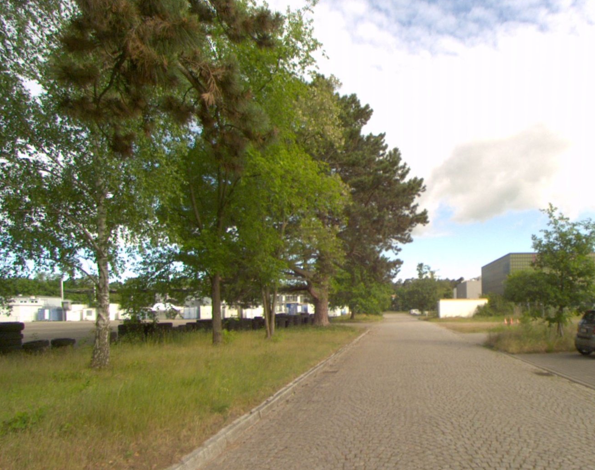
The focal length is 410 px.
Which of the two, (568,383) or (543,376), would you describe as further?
(543,376)

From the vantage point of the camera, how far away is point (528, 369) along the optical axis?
10.3 m

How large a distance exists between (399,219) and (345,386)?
56.6 feet

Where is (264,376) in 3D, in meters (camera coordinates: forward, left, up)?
(9.14, 0.65, -3.11)

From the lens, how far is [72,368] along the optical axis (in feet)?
35.2

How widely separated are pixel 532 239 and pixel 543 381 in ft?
26.8

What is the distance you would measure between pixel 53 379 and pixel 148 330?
9.28 m

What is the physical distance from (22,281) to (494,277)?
250ft

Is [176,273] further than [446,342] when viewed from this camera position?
No

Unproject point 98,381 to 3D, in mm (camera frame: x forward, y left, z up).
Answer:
(9374, 3975, -3103)

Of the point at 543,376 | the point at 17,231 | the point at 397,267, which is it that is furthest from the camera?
the point at 397,267

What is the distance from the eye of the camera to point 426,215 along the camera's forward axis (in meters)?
28.7

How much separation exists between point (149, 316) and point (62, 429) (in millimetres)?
12943

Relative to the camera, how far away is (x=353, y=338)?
21.5 m

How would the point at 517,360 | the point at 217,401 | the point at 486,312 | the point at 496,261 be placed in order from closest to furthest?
the point at 217,401, the point at 517,360, the point at 486,312, the point at 496,261

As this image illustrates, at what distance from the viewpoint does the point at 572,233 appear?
14.0 metres

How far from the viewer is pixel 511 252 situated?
6164cm

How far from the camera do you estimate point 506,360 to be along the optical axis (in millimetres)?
12158

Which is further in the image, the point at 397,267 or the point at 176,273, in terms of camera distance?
the point at 397,267

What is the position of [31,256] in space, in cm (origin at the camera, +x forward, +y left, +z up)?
(1136, 591, -65)

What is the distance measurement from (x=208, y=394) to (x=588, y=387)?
761 centimetres

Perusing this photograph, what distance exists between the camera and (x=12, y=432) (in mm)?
4923

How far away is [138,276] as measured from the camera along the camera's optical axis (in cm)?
1719
